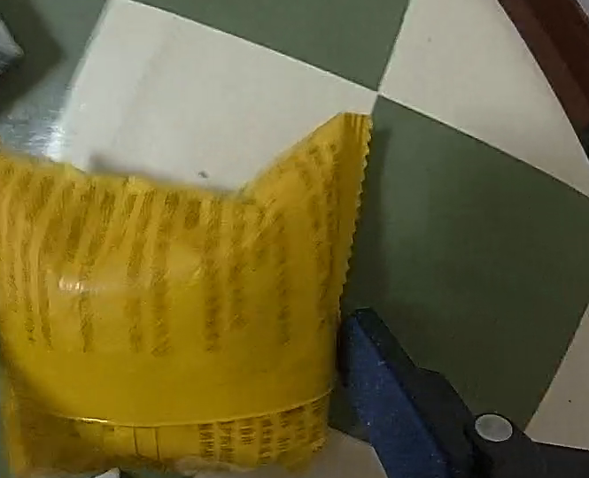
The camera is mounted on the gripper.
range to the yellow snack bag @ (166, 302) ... 9.1 centimeters
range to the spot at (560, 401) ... 13.2 centimeters
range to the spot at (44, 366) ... 9.6 centimeters
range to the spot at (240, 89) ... 12.9 centimeters
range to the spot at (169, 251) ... 9.2 centimeters
